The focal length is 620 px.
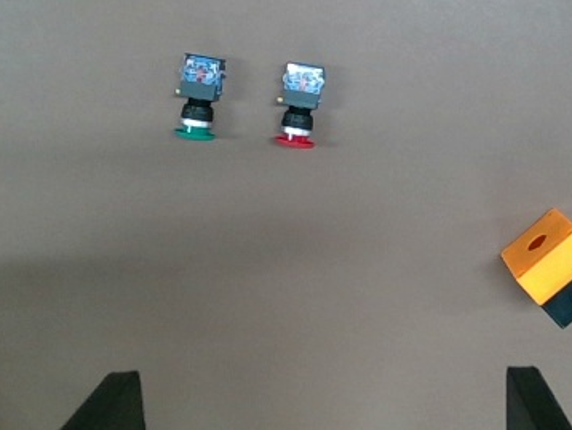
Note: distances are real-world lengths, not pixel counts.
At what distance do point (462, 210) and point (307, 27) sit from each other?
23.5 cm

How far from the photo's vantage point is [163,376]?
69.9cm

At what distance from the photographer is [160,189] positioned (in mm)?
640

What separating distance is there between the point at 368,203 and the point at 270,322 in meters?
0.163

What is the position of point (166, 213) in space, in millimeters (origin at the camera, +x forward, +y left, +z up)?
(646, 118, 3)

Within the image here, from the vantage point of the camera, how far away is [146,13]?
59.2cm

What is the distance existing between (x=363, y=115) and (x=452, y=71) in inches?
3.79

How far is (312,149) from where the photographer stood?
1.995 feet

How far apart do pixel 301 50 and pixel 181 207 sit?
0.198 meters

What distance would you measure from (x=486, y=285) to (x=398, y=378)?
138 millimetres

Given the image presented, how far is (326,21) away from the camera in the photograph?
572 millimetres

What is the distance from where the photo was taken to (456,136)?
23.05 inches

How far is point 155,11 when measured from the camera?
1.939 ft

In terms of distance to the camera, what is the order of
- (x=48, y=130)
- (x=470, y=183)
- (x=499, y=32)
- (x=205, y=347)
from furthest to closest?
(x=205, y=347) → (x=48, y=130) → (x=470, y=183) → (x=499, y=32)

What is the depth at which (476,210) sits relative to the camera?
0.603 metres

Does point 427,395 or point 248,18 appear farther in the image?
point 427,395

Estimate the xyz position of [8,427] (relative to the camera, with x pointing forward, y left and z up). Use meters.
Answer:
(0.736, 0.297, -0.228)

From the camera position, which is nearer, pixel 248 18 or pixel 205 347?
pixel 248 18

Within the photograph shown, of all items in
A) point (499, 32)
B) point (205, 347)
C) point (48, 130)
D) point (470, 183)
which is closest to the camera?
point (499, 32)

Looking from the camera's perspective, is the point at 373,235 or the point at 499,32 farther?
the point at 373,235

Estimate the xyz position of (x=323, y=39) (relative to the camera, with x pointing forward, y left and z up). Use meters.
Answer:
(0.577, -0.036, 0.167)

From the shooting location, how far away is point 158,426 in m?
0.717

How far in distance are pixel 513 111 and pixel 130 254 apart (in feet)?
1.352
